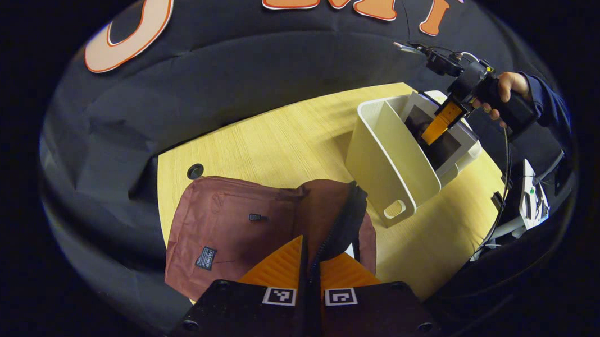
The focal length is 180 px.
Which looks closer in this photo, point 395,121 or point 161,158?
point 395,121

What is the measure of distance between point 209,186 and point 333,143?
0.34 metres

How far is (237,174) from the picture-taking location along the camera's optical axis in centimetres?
44.6

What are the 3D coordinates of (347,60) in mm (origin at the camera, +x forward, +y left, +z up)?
(426, -137, 363)

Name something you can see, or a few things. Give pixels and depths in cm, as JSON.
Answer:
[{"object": "white bookshelf", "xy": [385, 160], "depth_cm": 28.1}, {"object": "table", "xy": [285, 137], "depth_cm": 50.4}, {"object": "maroon schoolbag", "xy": [227, 227], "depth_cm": 29.7}]

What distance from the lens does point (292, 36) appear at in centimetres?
29.3

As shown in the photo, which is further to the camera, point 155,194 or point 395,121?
point 155,194

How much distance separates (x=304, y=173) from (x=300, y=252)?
334 millimetres

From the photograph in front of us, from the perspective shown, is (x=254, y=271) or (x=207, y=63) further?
(x=207, y=63)

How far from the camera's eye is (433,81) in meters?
0.67

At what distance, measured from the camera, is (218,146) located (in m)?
0.50

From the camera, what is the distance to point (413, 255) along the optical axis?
12.38 inches

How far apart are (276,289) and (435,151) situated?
0.38 m

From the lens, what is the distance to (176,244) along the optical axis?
0.25 metres

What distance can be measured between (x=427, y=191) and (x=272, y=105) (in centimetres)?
49.9

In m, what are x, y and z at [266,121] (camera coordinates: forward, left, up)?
(0.540, 0.108, 0.169)

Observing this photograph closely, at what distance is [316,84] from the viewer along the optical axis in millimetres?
498

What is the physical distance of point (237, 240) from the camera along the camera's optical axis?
11.36 inches
